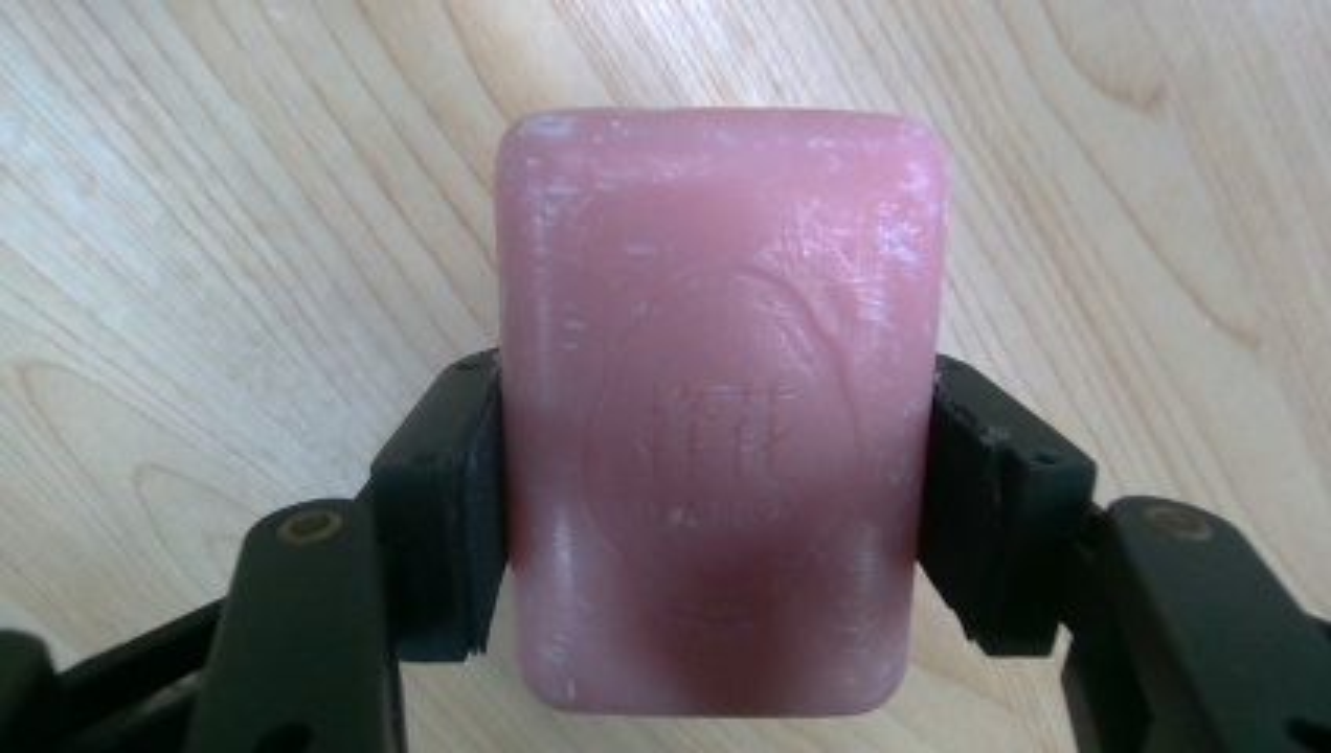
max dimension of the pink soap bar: 2.8 in
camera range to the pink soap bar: 2.8 in
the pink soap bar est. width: 2.0 in
